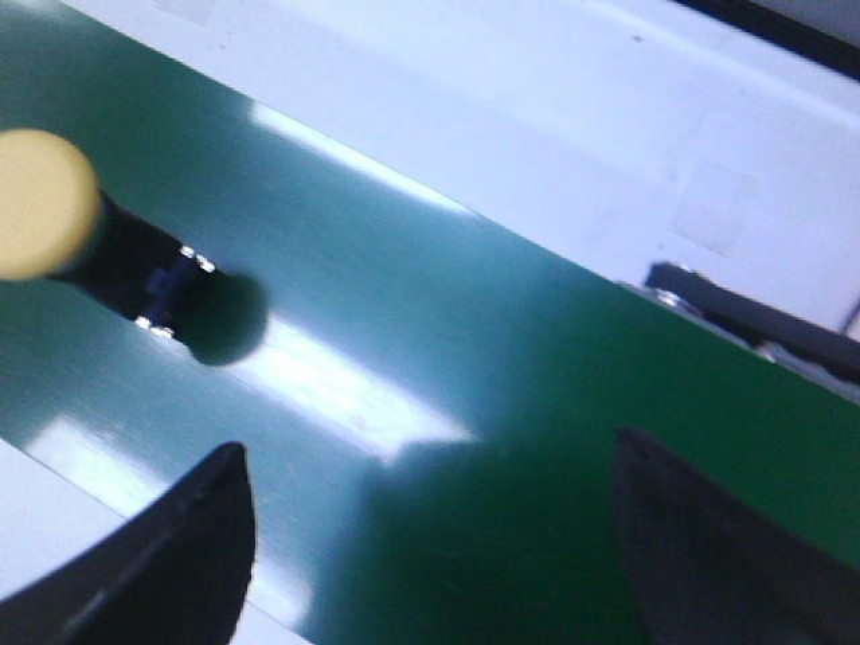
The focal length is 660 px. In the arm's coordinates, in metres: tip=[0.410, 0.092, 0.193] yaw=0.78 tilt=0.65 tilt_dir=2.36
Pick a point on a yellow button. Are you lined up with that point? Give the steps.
Yellow button: at (49, 184)
Going straight down, the gripper lands at: (443, 498)
Gap right in the image ≈ -0.087 m
Gap up in the image ≈ 0.068 m
Image right, in the arm's axes = (cos(yaw), sin(yaw)) = (cos(0.78), sin(0.78)) = (0.711, 0.703)
Image up, in the arm's axes = (-sin(yaw), cos(yaw)) = (-0.703, 0.711)
Move = gap right * image right + gap up * image up = -0.087 * (0.711, 0.703) + 0.068 * (-0.703, 0.711) = (-0.110, -0.013) m
New position = tip + move = (0.410, 0.092) + (-0.110, -0.013) = (0.300, 0.079) m
Distance to move = sqrt((-0.110)^2 + (-0.013)^2) = 0.111 m
Lined up (within 0.02 m)? 0.111 >= 0.02, so no
